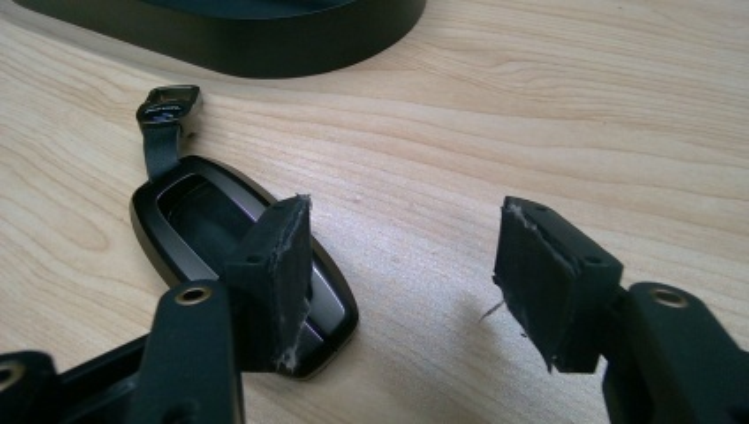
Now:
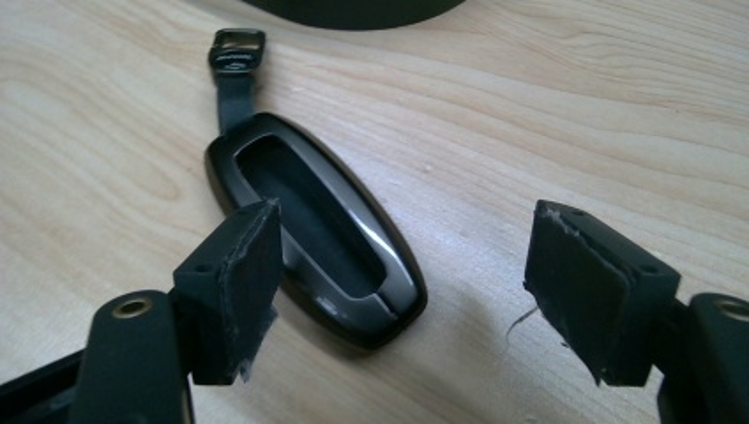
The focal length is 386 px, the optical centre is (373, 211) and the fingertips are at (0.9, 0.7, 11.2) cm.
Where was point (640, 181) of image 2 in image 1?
[573, 192]
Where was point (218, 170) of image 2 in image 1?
[140, 214]
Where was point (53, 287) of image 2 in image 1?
out of view
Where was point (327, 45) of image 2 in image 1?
[263, 92]
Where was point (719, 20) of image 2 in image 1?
[636, 39]
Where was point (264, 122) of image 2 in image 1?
[189, 164]
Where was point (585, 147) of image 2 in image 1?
[516, 164]
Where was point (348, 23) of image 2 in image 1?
[285, 71]
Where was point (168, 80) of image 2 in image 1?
[108, 137]
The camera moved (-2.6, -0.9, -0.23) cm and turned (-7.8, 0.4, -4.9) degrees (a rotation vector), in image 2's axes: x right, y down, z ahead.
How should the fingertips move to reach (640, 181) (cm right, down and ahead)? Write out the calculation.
Same point in image 1: (573, 192)
Lens distortion: small
Without the rotation = (573, 192) rotated by (7.8, -0.4, 4.9) degrees = (575, 156)
Shift in x = 575 − 640 = -65 px
Pixels from centre = 575 − 373 = 202 px
Depth = (focal length × move right − pixels from centre × move ahead) ÷ shift = (386 × (-2.6) − 202 × (-0.23)) ÷ (-65) = (-1003.6 − (-46.46)) ÷ (-65) = -957.14 ÷ (-65) = 14.7 cm
Right of the camera = (x − centre x) × depth ÷ focal length = (640 − 373) × 14.7 ÷ 386 = 10.2 cm
Down from the camera = (y − centre y) × depth ÷ focal length = (181 − 211) × 14.7 ÷ 386 = -1.1 cm
From the fingertips = (right, down, depth) − fingertips = (10.2, -1.1, 14.7) − (0.9, 0.7, 11.2) = (9.3, -1.8, 3.5) cm
Is that point where the fingertips would close? no
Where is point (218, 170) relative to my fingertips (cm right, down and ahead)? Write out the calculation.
Same point in image 1: (140, 214)
Lens distortion: small
Without the rotation = (140, 214) rotated by (7.8, -0.4, 4.9) degrees = (136, 141)
Shift in x = 136 − 218 = -82 px
Pixels from centre = 136 − 373 = -237 px
Depth = (focal length × move right − pixels from centre × move ahead) ÷ shift = (386 × (-2.6) − (-237) × (-0.23)) ÷ (-82) = (-1003.6 − 54.51) ÷ (-82) = -1058.11 ÷ (-82) = 12.9 cm
Right of the camera = (x − centre x) × depth ÷ focal length = (218 − 373) × 12.9 ÷ 386 = -5.2 cm
Down from the camera = (y − centre y) × depth ÷ focal length = (170 − 211) × 12.9 ÷ 386 = -1.4 cm
From the fingertips = (right, down, depth) − fingertips = (-5.2, -1.4, 12.9) − (0.9, 0.7, 11.2) = (-6.1, -2.1, 1.7) cm
Is that point where the fingertips would close? no
